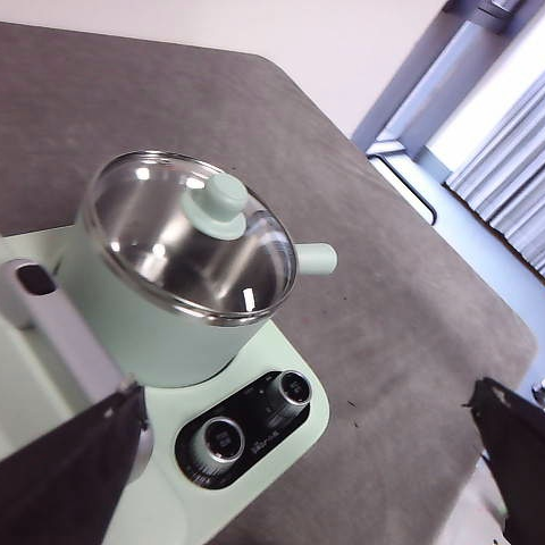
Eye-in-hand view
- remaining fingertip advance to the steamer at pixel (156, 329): 7.4 inches
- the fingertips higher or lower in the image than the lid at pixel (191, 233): Lower
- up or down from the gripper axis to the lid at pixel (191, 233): Down
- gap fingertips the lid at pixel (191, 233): 9.7 inches
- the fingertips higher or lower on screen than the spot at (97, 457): Higher
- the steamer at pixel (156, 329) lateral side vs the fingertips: Left
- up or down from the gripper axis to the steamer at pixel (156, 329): Down
